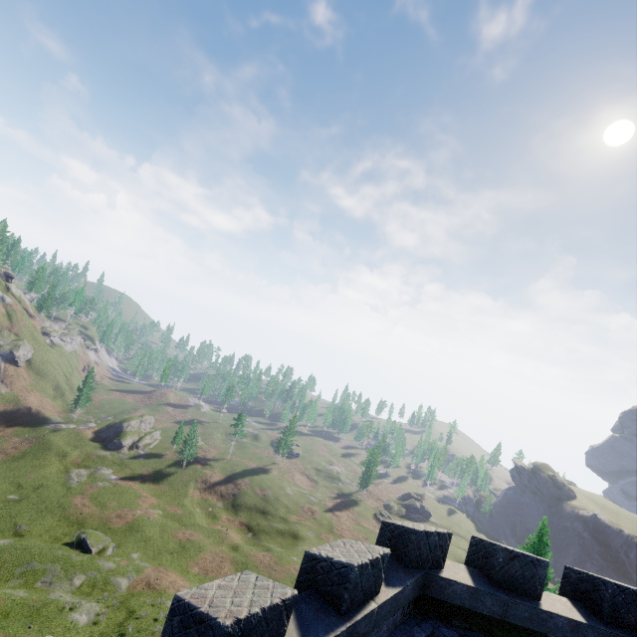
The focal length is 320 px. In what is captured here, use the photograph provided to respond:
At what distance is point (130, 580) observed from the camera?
34906 mm

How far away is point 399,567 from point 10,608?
38.2 meters

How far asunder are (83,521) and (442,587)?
56589mm

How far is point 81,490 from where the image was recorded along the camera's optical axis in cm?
5150

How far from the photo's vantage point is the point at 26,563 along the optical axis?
33.3m

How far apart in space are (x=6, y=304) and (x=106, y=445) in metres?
45.6

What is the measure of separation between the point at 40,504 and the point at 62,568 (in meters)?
17.4

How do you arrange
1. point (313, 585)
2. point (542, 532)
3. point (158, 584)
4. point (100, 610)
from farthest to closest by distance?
point (158, 584) > point (100, 610) > point (542, 532) > point (313, 585)

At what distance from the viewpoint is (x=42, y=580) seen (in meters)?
31.9

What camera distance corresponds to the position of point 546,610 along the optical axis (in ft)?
26.7

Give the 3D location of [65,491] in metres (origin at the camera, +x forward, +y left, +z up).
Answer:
(50.12, 39.87, -27.18)

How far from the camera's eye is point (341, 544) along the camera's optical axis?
283 inches

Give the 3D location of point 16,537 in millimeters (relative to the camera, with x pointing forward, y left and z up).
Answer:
(37500, 35566, -25840)

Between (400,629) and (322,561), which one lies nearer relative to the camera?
(322,561)

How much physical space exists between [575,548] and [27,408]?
419 ft

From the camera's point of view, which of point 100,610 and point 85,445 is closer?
point 100,610

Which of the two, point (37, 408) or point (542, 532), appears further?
point (37, 408)

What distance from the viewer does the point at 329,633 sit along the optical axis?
5.48 m

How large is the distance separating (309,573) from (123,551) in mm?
48643

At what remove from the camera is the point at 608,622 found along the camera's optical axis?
8414mm

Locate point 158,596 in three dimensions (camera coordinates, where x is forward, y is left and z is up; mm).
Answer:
(33625, 16865, -29369)

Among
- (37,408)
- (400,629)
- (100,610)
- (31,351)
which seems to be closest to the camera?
(400,629)

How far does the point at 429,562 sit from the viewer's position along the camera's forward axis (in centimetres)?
830
